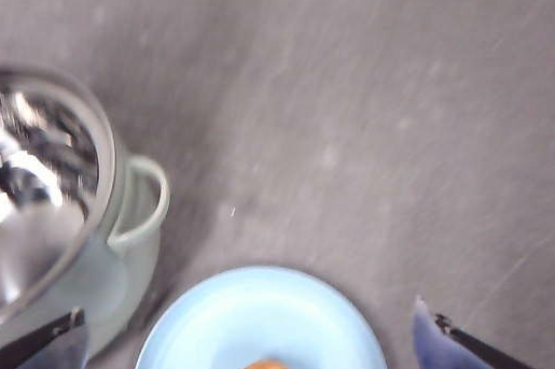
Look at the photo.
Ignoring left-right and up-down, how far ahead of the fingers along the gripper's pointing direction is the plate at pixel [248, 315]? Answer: ~225 millimetres
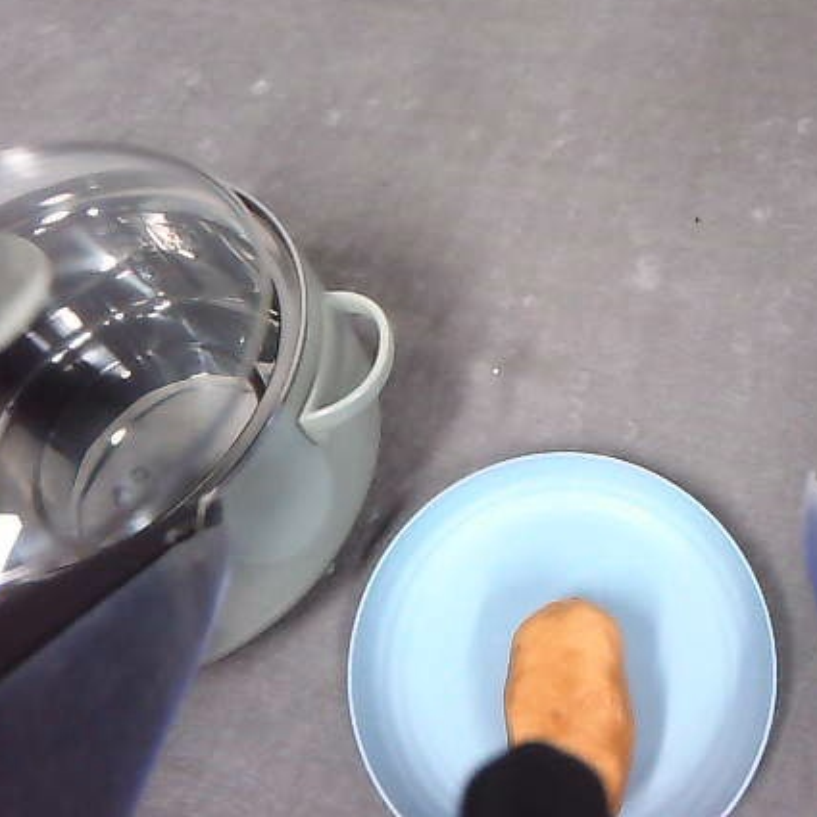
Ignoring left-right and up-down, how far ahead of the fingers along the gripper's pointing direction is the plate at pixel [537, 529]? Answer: ~256 millimetres
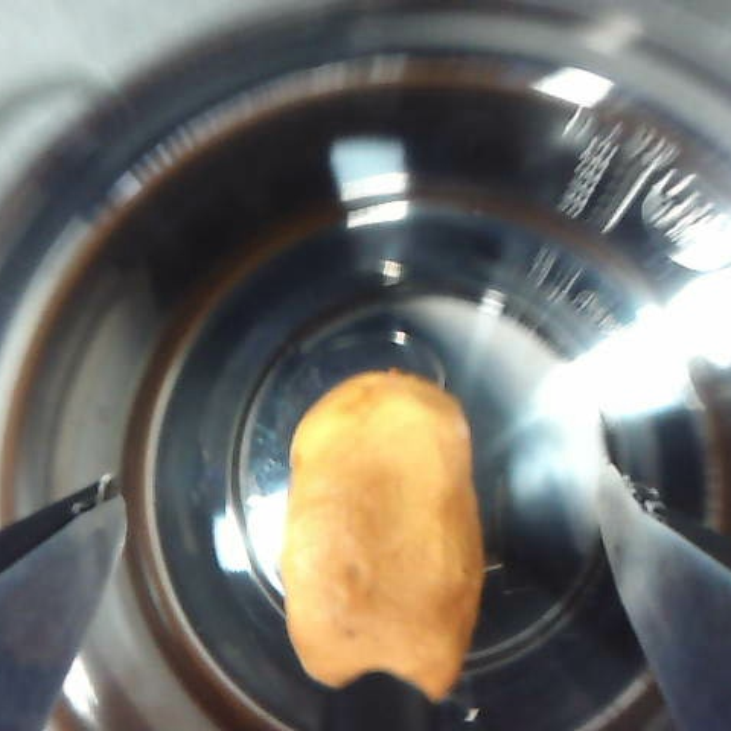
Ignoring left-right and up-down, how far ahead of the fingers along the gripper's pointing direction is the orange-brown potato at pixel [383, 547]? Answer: ~10 millimetres
